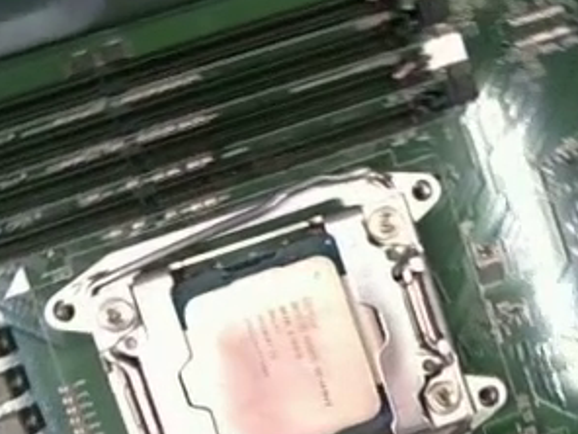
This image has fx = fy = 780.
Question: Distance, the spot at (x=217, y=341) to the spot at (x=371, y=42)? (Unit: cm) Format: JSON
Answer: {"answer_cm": 8.4}

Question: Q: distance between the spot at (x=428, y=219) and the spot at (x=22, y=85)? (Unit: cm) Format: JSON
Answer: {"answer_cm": 10.7}

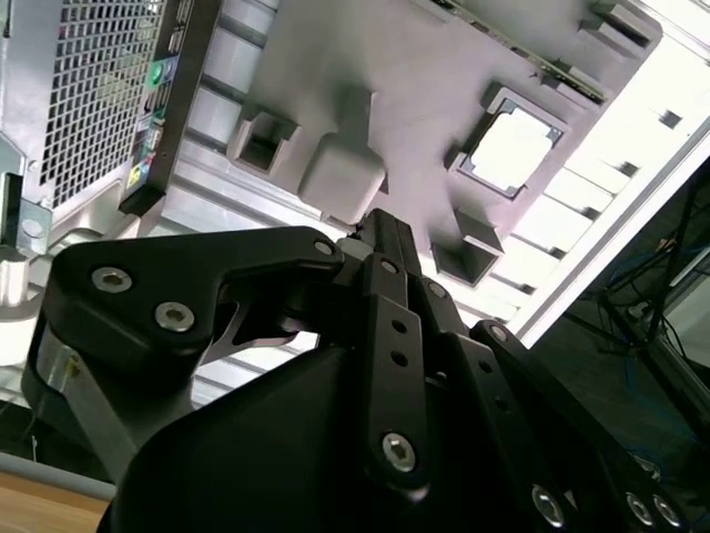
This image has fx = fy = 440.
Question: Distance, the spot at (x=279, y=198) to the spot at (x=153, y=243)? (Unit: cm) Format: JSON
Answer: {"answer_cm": 25.5}

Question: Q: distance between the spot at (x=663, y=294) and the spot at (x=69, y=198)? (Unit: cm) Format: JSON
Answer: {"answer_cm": 125.4}

